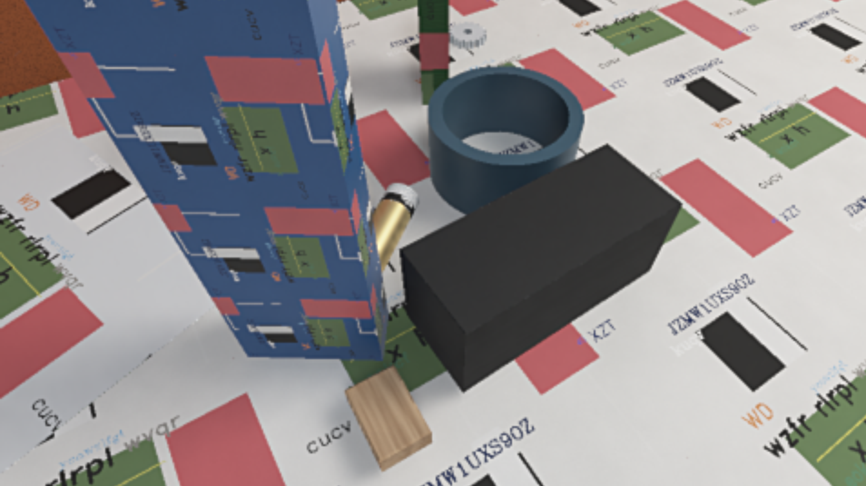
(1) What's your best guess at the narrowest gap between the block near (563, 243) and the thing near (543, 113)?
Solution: 1.5 cm
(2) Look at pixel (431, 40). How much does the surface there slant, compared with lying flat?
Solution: 90°
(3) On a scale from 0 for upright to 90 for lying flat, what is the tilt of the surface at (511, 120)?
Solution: 0°
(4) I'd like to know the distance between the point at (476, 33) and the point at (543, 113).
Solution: 13.6 cm
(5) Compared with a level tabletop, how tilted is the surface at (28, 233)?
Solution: 0°
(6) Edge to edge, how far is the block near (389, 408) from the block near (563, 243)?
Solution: 2.3 cm
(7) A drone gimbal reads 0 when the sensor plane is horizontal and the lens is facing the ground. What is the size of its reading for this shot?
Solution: 38°
